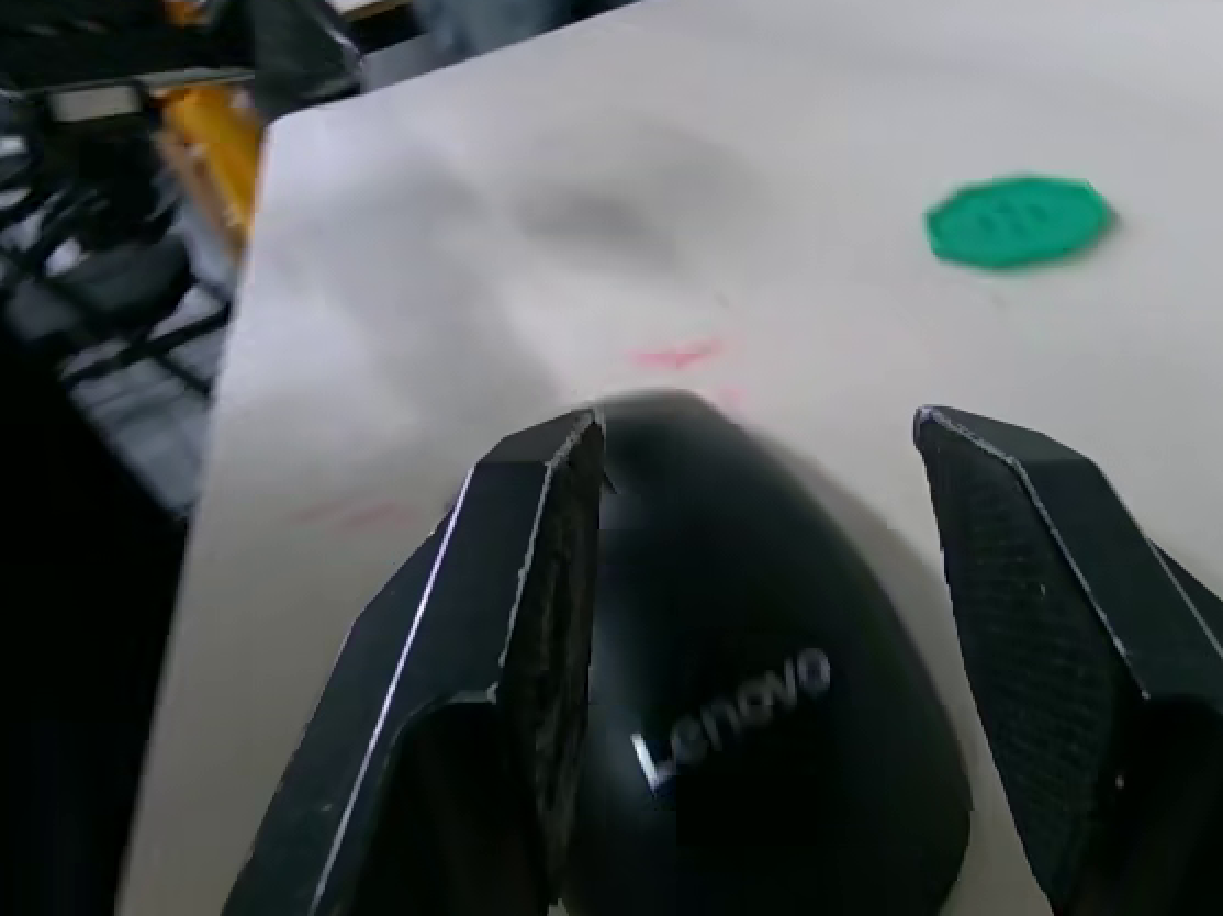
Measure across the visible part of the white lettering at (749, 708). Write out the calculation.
Physical size ≈ 2.9 cm
Endpoints: (641, 767), (829, 666)
Apparent size = √((829 − 641)² + (767 − 666)²) = 213 px
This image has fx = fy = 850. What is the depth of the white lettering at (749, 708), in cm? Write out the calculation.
Distance from the camera = focal length × physical size ÷ apparent size = 850 × 2.9 ÷ 213 = 11.6 cm
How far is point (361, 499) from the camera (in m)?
0.213
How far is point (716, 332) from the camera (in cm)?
23.1
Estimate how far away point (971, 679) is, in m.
0.087
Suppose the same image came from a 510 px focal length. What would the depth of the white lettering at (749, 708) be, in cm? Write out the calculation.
Distance from the camera = focal length × physical size ÷ apparent size = 510 × 2.9 ÷ 213 = 6.9 cm
